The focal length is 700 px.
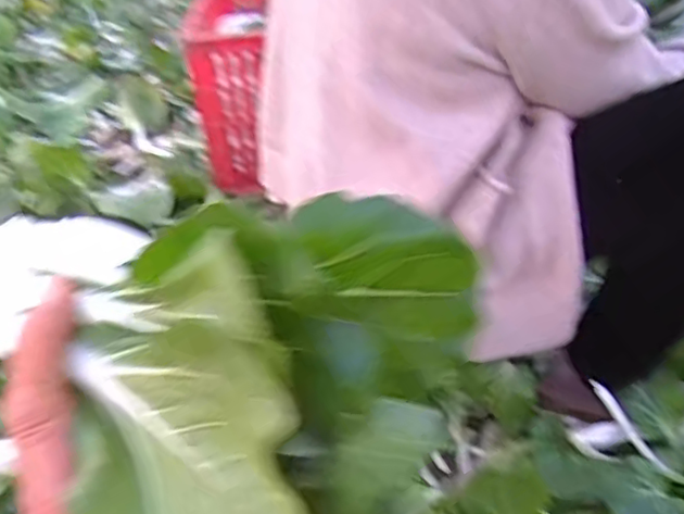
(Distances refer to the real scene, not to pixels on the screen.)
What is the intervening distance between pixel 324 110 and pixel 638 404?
51.8cm

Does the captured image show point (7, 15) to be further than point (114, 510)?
Yes

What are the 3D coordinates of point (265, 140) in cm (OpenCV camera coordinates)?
(-10.3, -15.6, 95.7)

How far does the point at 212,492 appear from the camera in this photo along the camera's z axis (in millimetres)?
245

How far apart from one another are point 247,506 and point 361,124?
0.51 meters

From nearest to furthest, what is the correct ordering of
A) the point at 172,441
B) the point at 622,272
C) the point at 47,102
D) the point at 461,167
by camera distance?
the point at 172,441, the point at 461,167, the point at 622,272, the point at 47,102

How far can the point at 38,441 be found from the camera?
0.27 metres

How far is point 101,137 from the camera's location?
1.57 metres

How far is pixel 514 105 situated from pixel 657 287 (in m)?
0.41

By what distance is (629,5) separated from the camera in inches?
25.09

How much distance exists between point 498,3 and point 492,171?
16.0cm

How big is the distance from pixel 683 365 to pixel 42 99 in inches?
57.79

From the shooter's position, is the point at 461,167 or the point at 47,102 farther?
the point at 47,102

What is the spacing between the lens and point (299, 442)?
0.24 meters

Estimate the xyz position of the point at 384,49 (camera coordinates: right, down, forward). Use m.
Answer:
(0.038, -0.184, 0.636)

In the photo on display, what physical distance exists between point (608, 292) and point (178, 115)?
1054 millimetres

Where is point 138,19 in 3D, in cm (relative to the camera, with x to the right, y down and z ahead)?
(-60.5, -70.4, 212.9)

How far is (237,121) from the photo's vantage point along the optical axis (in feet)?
4.10

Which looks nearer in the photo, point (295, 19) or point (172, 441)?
point (172, 441)

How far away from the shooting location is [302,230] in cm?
30.9

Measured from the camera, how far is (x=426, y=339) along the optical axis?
33.2 cm

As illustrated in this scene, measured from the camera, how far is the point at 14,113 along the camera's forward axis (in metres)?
1.64

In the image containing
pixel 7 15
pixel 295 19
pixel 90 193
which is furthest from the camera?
pixel 7 15
